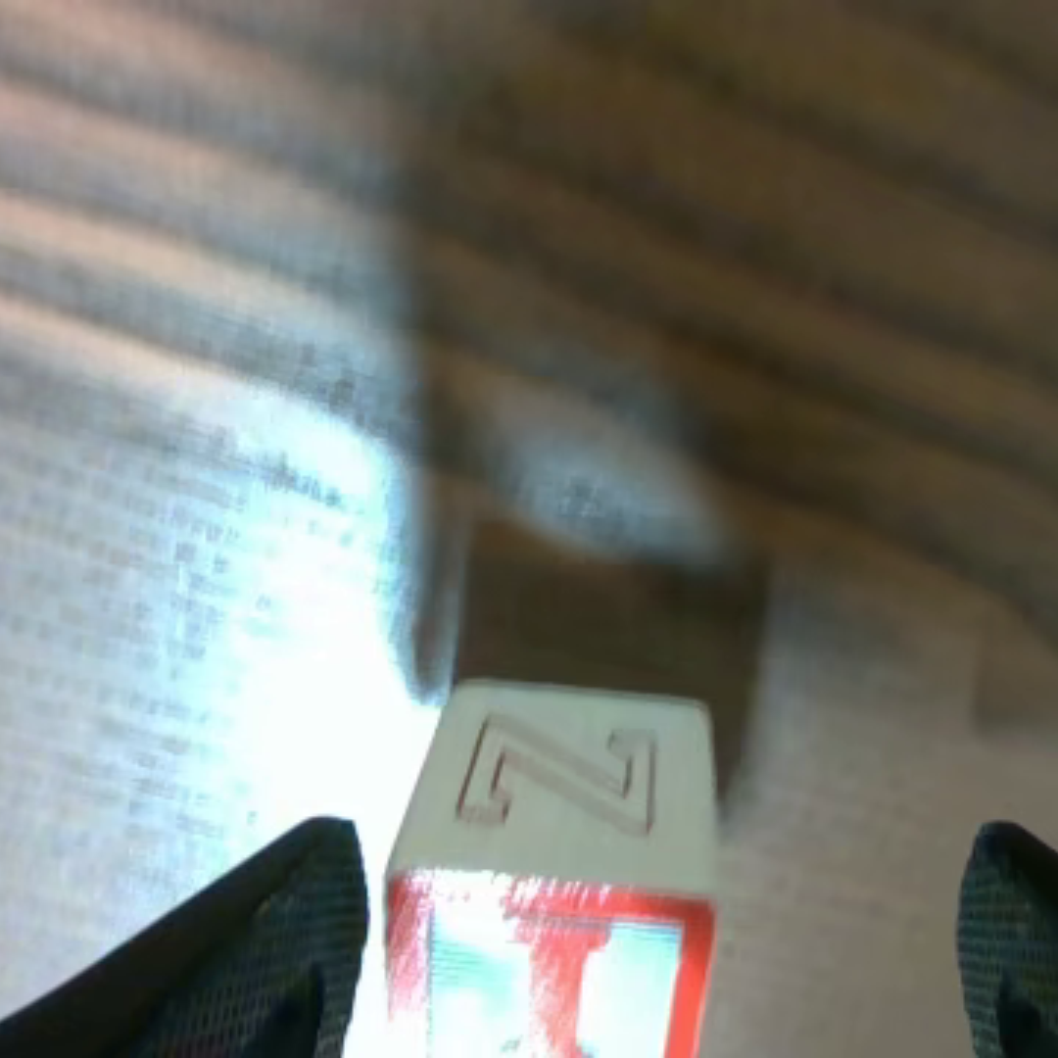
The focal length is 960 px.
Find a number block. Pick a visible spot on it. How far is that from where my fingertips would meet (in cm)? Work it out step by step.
Where the fingertips would meet: at (644, 867), depth ≈ 9.5 cm
Number block: at (551, 877), depth ≈ 8.2 cm
Ahead = object depth − fingertip depth = 8.2 − 9.5 = -1.3 cm
Right of the fingertips ≈ -0.8 cm
Down from the fingertips ≈ -0.4 cm
Total distance = √(ahead² + right² + down²) = √((-1.3)² + (-0.8)² + (-0.4)²) = 1.6 cm
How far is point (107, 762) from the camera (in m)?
0.11
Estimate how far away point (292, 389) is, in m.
0.10
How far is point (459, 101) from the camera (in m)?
0.09
